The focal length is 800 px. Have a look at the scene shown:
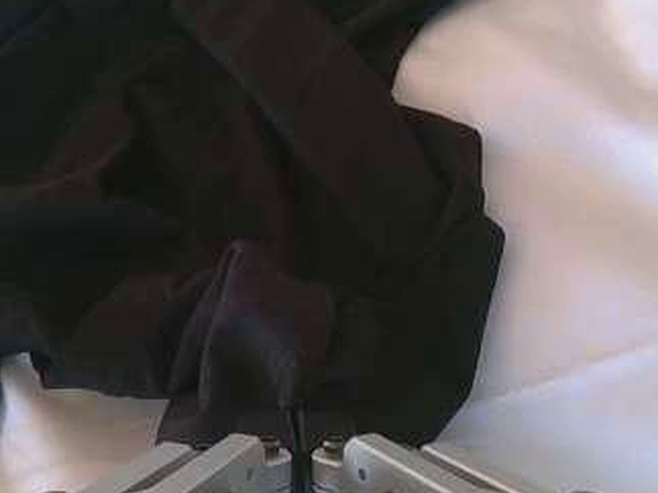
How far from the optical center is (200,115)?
1.302ft

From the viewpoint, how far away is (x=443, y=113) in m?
0.350

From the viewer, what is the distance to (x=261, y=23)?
0.413 metres

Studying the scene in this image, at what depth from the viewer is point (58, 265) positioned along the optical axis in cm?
35.8

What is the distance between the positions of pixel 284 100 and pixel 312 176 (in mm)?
45

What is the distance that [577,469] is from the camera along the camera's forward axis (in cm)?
24.4

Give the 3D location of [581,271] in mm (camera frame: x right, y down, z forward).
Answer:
(85, 9, 280)

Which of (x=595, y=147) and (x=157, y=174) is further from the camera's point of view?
(x=157, y=174)

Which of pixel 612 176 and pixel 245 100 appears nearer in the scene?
pixel 612 176

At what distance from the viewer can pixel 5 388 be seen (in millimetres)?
353

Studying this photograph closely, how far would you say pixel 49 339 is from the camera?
31.3 centimetres

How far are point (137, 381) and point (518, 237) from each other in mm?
150

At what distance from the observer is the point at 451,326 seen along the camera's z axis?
0.277 m

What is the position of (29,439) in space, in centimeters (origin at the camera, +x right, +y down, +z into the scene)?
(-12.8, 8.3, 33.1)

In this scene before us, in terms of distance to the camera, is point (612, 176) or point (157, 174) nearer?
point (612, 176)

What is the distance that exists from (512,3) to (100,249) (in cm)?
22.0

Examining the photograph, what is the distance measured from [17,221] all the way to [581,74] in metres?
0.252

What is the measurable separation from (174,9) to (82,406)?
0.785ft

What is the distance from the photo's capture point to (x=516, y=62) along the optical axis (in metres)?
0.350

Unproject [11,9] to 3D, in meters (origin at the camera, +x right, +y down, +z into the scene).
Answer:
(-0.197, -0.148, 0.477)

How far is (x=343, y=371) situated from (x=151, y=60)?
257 mm

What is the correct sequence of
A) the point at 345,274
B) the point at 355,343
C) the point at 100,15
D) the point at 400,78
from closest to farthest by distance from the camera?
the point at 355,343, the point at 345,274, the point at 400,78, the point at 100,15

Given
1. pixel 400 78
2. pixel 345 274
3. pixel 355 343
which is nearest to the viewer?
pixel 355 343
